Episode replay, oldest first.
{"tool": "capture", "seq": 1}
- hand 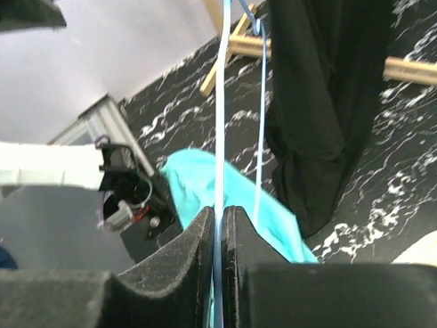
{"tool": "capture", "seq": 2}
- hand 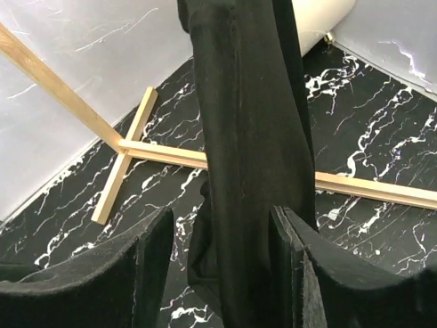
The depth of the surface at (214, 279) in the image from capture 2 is 0.501 m.
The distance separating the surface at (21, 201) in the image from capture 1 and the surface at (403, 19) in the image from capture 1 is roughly 0.954 m.
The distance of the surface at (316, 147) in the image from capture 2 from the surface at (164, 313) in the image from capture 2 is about 0.346 m.
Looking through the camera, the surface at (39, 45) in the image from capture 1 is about 0.747 m away.
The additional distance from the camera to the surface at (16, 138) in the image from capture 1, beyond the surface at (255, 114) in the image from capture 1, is 0.138 m.
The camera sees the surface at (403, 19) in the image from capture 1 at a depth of 0.716 m.
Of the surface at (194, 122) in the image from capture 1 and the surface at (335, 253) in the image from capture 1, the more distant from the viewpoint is the surface at (194, 122) in the image from capture 1.
